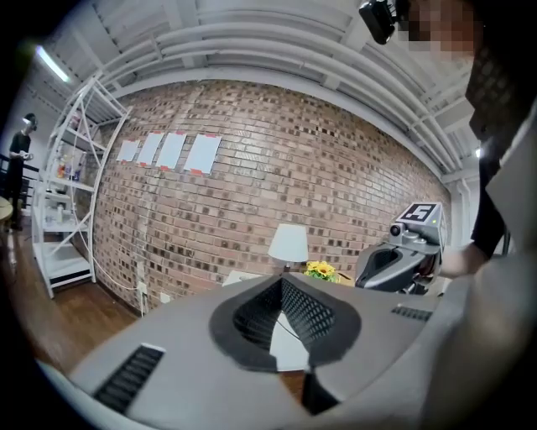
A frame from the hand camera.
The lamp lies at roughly 584 millimetres from the camera.
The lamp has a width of 180 millimetres.
